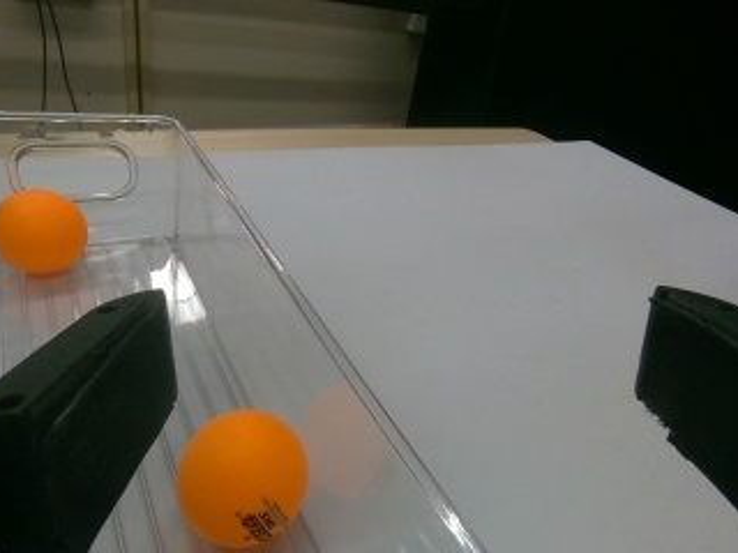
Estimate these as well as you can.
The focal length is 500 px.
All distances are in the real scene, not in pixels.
pixel (610, 164) / pixel (524, 342) distance = 16.6in
pixel (26, 229) / pixel (178, 72) distance = 53.2in
pixel (517, 406) / pixel (732, 365) distance = 7.2in
